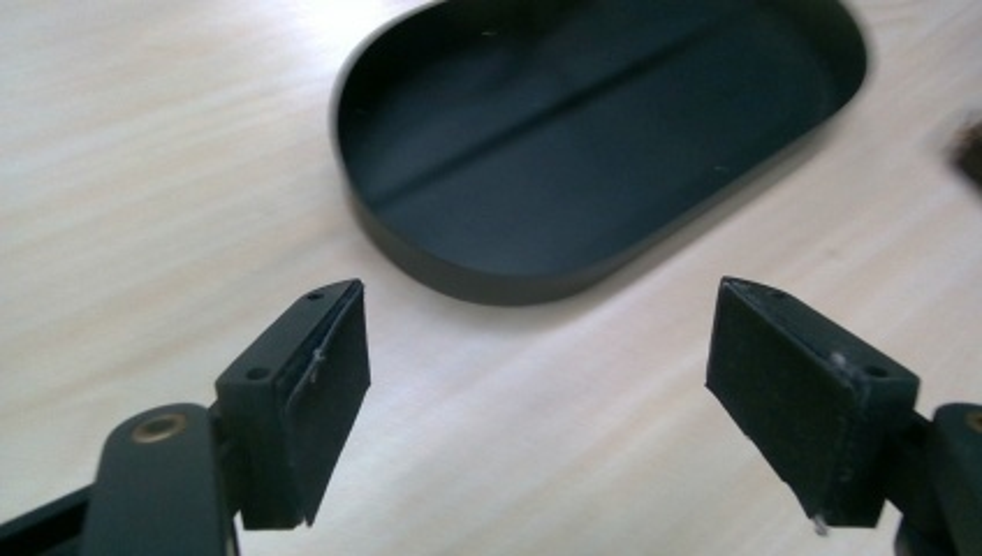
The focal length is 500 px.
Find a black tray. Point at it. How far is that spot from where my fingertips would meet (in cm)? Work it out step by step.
Where the fingertips would meet: at (534, 311), depth ≈ 11.4 cm
Black tray: at (550, 121), depth ≈ 25.5 cm
Ahead = object depth - fingertip depth = 25.5 - 11.4 = 14.1 cm
Right of the fingertips ≈ 2.0 cm
Down from the fingertips ≈ -8.7 cm
Distance = sqrt(ahead^2 + right^2 + down^2) = sqrt(14.1^2 + 2.0^2 + (-8.7)^2) = 16.7 cm
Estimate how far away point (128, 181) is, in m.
0.218
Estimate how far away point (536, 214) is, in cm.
23.0
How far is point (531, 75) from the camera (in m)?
0.267
